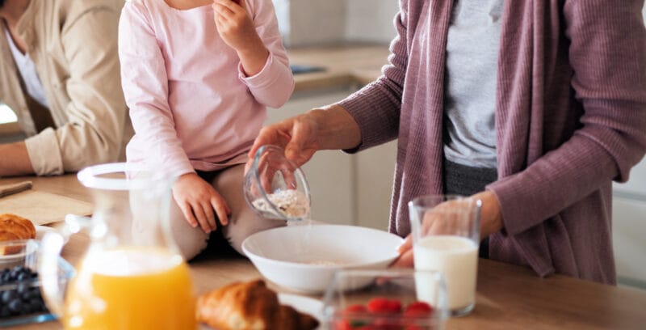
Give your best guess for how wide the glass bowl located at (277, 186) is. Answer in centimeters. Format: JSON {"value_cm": 11}
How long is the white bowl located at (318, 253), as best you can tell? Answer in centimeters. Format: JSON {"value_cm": 21}
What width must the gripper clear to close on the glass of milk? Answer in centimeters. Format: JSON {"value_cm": 8}
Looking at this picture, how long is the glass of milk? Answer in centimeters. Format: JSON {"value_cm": 15}
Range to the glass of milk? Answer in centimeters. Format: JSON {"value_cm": 166}
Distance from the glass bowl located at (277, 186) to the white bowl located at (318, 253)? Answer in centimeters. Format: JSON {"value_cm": 11}
